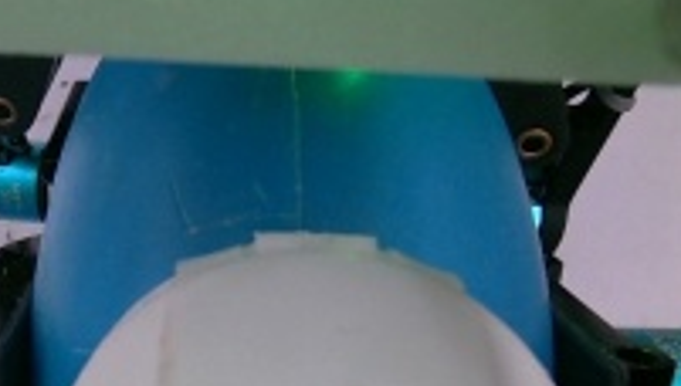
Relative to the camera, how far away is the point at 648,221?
10.84 inches

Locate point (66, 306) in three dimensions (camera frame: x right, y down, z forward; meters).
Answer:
(-0.031, 0.013, 0.078)

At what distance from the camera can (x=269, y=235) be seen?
0.241 feet

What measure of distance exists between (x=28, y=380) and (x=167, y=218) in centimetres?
2.7

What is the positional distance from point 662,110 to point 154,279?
0.797 feet

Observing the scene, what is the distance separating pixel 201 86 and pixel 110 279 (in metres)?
0.02

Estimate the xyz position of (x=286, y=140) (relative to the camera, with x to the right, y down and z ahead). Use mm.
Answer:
(-6, -5, 79)

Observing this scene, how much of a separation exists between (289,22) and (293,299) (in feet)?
0.09

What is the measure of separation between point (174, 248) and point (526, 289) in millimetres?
40

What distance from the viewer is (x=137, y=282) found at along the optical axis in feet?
0.25

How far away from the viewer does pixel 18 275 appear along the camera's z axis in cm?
9.2

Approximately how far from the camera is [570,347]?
0.09 meters

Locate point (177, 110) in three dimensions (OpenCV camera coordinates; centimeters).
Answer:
(-1.8, -0.9, 8.0)

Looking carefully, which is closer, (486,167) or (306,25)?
(306,25)

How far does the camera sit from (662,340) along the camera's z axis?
0.09 m

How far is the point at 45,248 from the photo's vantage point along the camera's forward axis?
0.08m

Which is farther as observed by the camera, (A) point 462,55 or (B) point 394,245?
(B) point 394,245

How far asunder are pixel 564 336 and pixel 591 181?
0.622ft

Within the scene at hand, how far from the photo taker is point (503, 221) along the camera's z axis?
0.09 m

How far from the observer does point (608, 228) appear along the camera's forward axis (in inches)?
10.74
